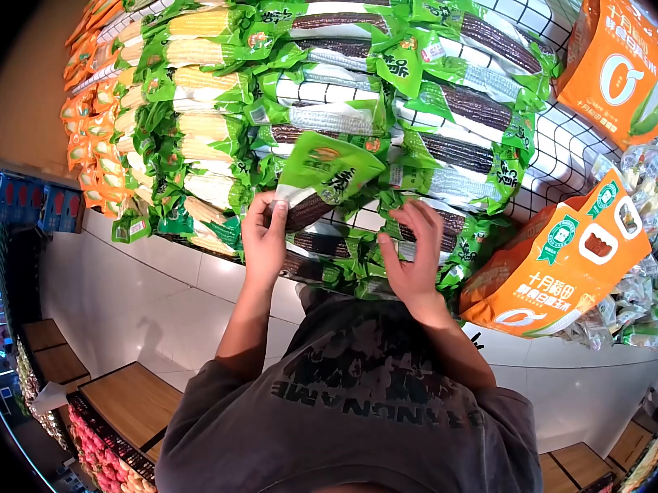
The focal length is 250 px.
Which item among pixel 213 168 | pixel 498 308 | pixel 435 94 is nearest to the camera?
pixel 435 94

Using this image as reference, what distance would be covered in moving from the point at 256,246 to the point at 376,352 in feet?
0.723

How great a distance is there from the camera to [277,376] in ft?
0.793

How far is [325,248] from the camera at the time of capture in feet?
1.771

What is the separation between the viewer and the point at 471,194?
0.362 metres

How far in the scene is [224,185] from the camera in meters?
0.456

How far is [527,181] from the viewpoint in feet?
1.245

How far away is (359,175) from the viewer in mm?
247

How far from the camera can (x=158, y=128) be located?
385 millimetres

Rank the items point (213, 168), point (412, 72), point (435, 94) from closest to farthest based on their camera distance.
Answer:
point (412, 72) → point (435, 94) → point (213, 168)

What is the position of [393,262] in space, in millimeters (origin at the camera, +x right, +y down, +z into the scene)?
(87, 21, 334)

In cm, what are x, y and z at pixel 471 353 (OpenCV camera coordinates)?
(22.3, 17.0, 32.4)

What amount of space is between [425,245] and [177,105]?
0.484m

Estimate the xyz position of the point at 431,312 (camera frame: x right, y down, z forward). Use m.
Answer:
(0.150, 0.098, 0.338)

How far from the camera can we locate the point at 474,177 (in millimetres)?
352

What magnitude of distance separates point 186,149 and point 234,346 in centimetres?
38.6

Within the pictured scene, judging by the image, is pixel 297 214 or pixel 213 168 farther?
pixel 213 168

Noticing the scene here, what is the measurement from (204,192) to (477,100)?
52.7 cm

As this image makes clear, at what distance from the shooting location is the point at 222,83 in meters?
0.321

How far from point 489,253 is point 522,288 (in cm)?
14.9

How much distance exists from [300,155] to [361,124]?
171 millimetres

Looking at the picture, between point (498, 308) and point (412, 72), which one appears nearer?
point (412, 72)
